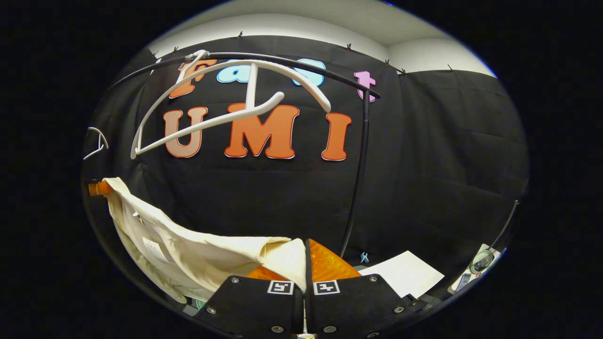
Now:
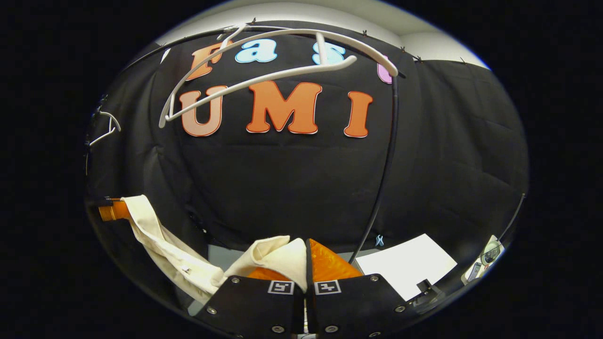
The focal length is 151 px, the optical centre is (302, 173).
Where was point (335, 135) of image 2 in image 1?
[312, 159]
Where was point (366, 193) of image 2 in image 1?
[346, 214]
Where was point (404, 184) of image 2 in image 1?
[387, 203]
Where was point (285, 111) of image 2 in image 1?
[262, 136]
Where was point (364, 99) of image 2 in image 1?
[342, 120]
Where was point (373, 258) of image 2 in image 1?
hidden
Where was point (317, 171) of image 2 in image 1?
[294, 195]
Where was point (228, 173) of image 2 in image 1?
[208, 195]
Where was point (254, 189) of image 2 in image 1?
[233, 211]
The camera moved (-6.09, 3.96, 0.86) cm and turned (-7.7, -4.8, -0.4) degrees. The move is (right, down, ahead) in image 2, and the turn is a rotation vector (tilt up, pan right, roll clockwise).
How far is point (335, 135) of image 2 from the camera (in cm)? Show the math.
In image 1: (312, 159)
Lens distortion: too large to triangulate
Depth by eye ≈ 84.6 cm
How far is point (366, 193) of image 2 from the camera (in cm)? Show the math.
In image 1: (346, 214)
Lens distortion: too large to triangulate
Depth by eye ≈ 101.5 cm
